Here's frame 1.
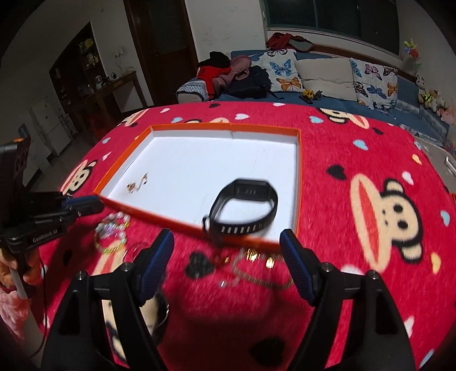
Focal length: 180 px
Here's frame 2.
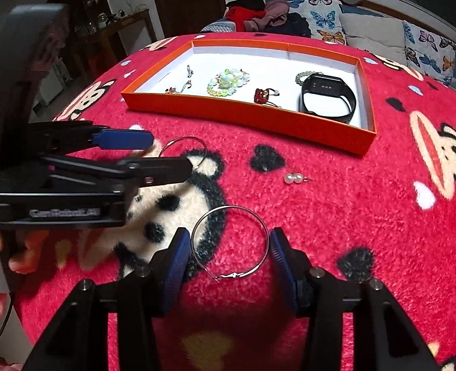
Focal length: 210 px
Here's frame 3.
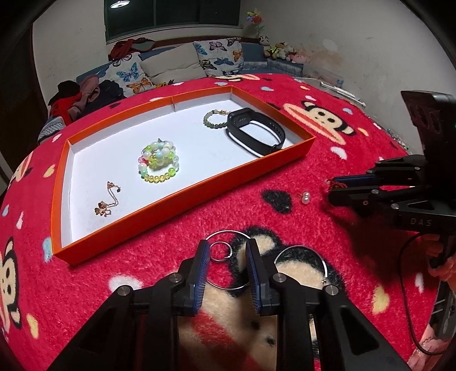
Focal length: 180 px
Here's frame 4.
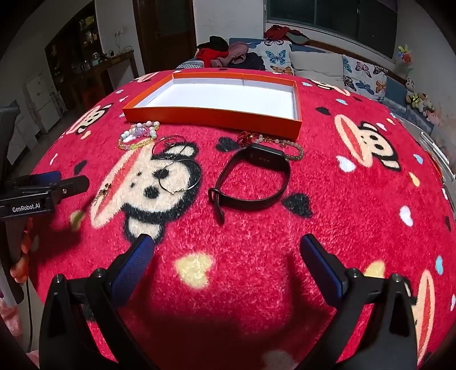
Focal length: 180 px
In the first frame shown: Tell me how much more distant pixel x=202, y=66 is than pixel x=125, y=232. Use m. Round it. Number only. 1.04
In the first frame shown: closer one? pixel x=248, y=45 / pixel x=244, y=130 pixel x=244, y=130
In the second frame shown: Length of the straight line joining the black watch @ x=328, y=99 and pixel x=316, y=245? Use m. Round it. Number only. 0.18
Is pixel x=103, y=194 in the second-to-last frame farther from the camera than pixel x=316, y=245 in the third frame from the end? Yes
